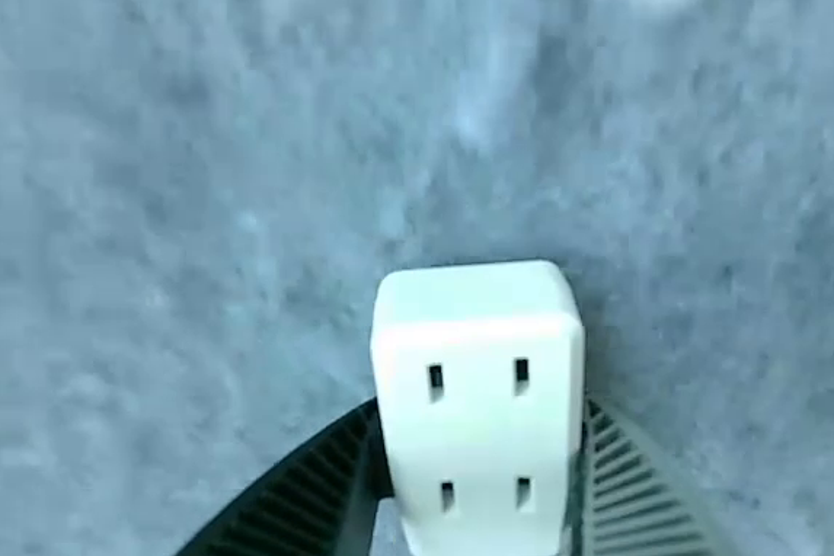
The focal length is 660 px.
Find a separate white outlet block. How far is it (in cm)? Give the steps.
Position in the image: (476, 344)
Edge pixels: (382, 422), (581, 408)
Apparent size = sqrt((581 - 382)^2 + (422 - 408)^2) = 199 px
Real size ≈ 3.1 cm
Distance = focal length * real size / apparent size = 660 * 3.1 / 199 = 10.3 cm
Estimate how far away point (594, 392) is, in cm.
12.5
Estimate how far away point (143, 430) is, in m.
0.129
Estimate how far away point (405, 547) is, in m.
0.144
